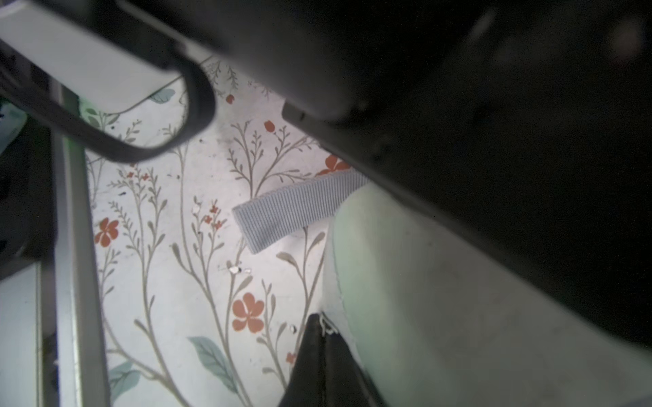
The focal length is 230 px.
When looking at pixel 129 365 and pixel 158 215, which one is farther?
pixel 158 215

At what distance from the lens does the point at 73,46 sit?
120 millimetres

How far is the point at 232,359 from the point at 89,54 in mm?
169

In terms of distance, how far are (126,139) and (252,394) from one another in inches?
6.26

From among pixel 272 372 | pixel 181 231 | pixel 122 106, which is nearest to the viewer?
pixel 272 372

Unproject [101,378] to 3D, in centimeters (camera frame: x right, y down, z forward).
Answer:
(-10.0, 7.5, 10.2)

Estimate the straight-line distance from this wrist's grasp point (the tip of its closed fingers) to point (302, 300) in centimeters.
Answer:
1.6

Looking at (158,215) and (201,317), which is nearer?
(201,317)

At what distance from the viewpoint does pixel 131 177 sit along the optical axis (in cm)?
13.8

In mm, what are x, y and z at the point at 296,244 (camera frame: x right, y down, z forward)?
(-13, 21, 115)

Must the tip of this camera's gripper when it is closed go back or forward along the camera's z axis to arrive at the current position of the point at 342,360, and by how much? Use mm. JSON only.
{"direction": "back", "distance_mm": 26}

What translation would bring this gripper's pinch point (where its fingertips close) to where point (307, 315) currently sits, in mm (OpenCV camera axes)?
(-8, -2, 8)

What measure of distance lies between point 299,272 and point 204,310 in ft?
0.156

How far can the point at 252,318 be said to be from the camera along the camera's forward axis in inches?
4.12

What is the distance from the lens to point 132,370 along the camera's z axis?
0.102 metres

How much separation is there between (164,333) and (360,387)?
9.6cm

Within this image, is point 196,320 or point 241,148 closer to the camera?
point 196,320

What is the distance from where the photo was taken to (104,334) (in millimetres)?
109

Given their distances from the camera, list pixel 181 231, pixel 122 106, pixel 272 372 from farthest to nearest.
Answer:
pixel 122 106 > pixel 181 231 > pixel 272 372

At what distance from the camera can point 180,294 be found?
0.366 ft

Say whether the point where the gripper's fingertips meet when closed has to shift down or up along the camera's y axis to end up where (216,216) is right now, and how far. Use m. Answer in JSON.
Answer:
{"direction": "up", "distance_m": 0.042}

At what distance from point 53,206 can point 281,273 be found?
14.5cm

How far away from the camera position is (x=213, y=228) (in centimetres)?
12.2

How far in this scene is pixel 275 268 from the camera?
11.1 centimetres

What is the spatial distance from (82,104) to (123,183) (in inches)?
3.16

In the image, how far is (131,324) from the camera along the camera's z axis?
0.109 meters

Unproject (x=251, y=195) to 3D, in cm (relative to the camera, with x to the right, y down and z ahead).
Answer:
(-4.0, -0.2, 12.6)
